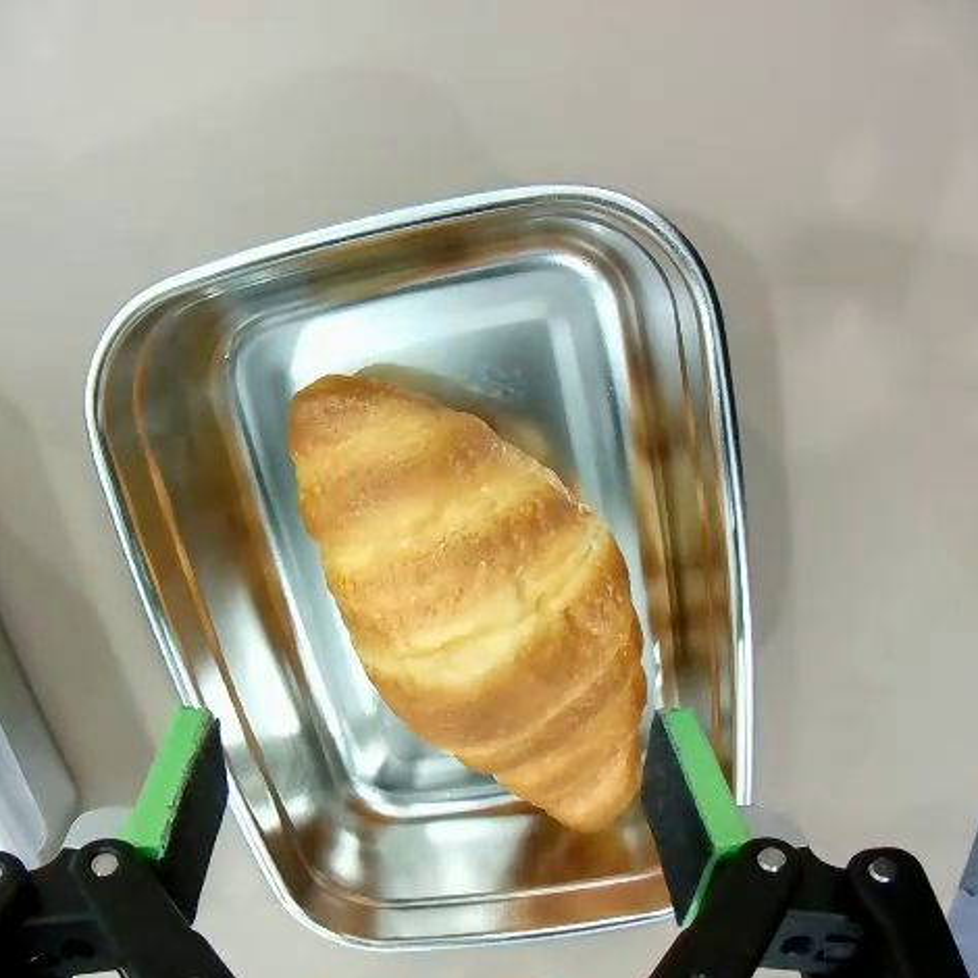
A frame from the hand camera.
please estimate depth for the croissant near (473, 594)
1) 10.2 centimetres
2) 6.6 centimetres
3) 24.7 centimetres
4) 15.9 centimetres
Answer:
4
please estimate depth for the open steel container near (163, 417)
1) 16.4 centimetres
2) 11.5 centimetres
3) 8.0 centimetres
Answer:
1
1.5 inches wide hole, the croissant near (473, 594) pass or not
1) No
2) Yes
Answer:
1
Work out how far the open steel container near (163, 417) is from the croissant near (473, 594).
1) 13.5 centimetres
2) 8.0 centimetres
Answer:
2
